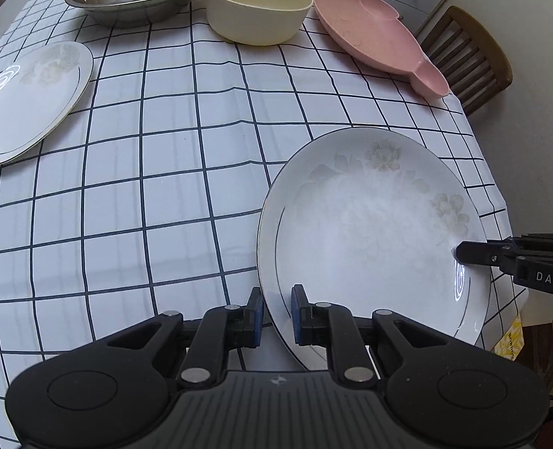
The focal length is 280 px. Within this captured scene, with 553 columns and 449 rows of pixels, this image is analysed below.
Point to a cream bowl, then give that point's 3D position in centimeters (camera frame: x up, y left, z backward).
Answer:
(258, 8), at (19.0, 1.6, -19.0)

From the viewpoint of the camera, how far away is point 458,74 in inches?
29.60

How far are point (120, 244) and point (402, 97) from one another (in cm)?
32.5

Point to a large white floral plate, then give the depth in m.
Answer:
[370, 232], 0.199 m

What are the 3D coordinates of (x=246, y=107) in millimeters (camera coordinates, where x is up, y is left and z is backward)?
(98, 26, -219)

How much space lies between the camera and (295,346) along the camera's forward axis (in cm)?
14.7

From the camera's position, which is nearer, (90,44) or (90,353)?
(90,353)

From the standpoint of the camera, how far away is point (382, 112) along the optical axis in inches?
10.36

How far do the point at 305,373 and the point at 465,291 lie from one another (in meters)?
0.209

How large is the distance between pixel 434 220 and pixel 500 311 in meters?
0.160

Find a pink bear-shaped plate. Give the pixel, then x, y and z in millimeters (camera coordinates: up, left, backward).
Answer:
(377, 34), at (274, -145, -315)

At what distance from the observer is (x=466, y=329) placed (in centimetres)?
18.0

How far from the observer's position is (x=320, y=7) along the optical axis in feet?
0.921

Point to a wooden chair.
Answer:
[473, 64]

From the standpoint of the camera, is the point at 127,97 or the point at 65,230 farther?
the point at 127,97

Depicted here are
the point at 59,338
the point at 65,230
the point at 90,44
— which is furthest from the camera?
the point at 90,44

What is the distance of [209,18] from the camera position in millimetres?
222

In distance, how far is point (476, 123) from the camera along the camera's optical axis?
787 millimetres

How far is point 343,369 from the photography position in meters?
0.061

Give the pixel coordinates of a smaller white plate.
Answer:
[28,97]

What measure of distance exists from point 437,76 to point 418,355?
1.194ft

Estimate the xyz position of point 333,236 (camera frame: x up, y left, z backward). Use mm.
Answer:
(-8, -39, -189)
